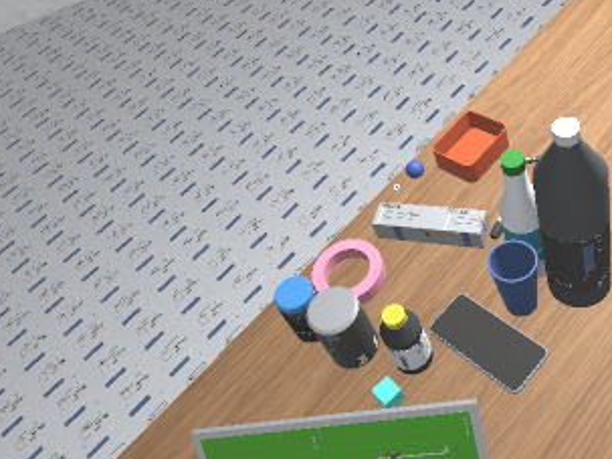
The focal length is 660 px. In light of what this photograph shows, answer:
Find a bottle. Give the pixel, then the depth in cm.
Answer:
(404, 340), 86.0 cm

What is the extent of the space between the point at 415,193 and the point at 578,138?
0.449 metres

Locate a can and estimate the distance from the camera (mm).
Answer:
(342, 326), 881 mm

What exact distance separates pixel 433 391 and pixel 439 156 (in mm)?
401

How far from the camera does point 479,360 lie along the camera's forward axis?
889 millimetres

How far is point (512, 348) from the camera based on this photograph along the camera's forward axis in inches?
34.72

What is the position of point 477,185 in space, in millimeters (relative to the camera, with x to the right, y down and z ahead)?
(288, -73, 1082)

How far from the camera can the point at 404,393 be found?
0.911 meters

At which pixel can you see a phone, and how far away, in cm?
(489,342), 89.9 cm

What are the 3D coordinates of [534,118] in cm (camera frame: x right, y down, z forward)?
(40.4, -19.6, 112.6)

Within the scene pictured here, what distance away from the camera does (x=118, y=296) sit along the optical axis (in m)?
2.526

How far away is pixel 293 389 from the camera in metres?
0.979

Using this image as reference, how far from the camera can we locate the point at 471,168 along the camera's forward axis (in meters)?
1.062

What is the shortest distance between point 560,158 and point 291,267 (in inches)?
65.27

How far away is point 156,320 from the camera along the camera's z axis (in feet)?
7.838

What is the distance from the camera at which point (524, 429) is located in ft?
2.699
